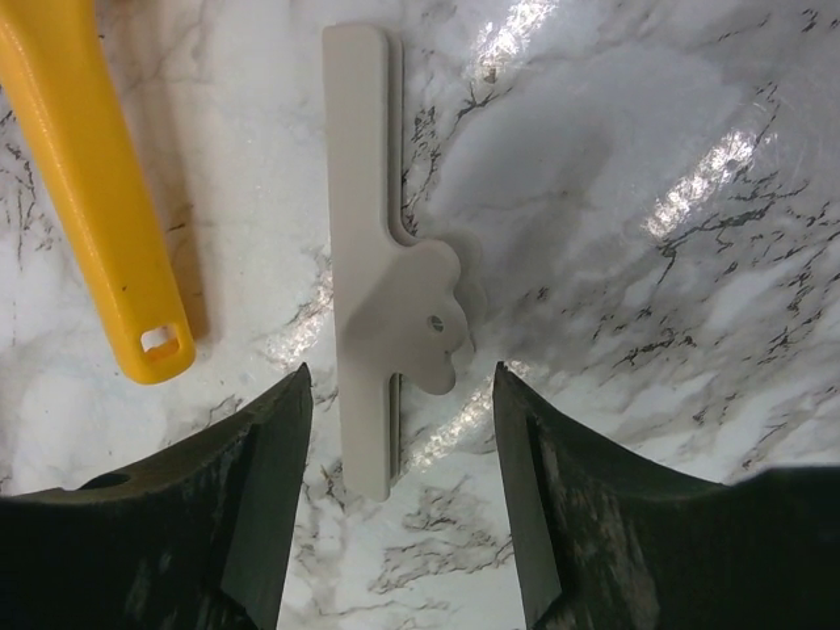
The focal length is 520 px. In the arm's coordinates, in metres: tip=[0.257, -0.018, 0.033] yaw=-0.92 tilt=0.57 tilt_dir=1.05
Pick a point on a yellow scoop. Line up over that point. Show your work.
Yellow scoop: pixel (54, 71)
Where the gripper would land: (407, 377)
Gap right in the image ≈ -0.081 m
Gap up in the image ≈ 0.084 m
Image right, in the arm's axes = (cos(yaw), sin(yaw)) = (cos(-0.92), sin(-0.92)) = (0.606, -0.796)
Image up, in the arm's axes = (-sin(yaw), cos(yaw)) = (0.796, 0.606)
Move = gap right · image right + gap up · image up = -0.081 · (0.606, -0.796) + 0.084 · (0.796, 0.606) = (0.018, 0.115) m
Goal = tip + move = (0.257, -0.018) + (0.018, 0.115) = (0.275, 0.097) m
Length of the move = √(0.018² + 0.115²) = 0.116 m
Lined up before moving (within 0.02 m)? 0.116 ≥ 0.02, so no
